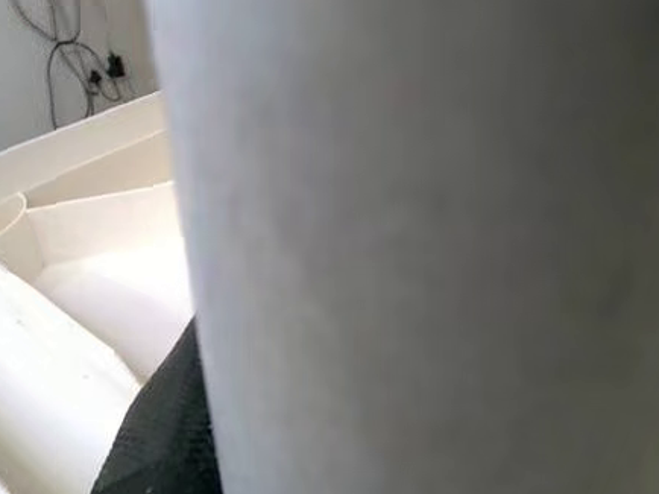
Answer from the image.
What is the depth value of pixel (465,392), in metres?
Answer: Roughly 0.054 m.
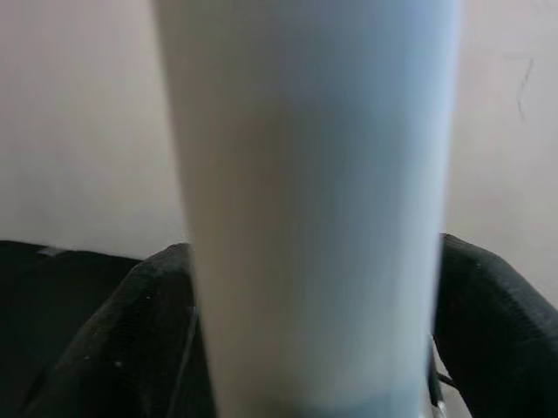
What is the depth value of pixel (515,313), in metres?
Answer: Roughly 0.062 m.
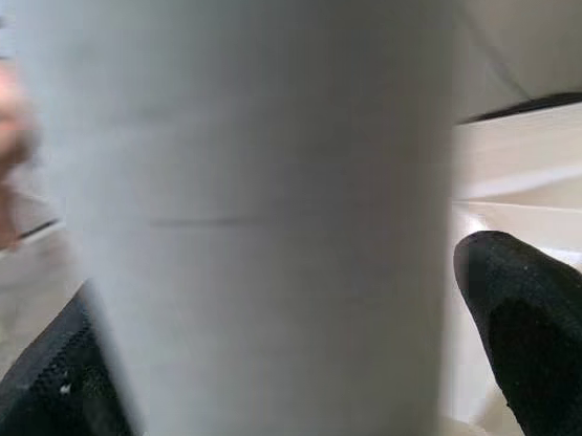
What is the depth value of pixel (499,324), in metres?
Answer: Roughly 0.079 m.
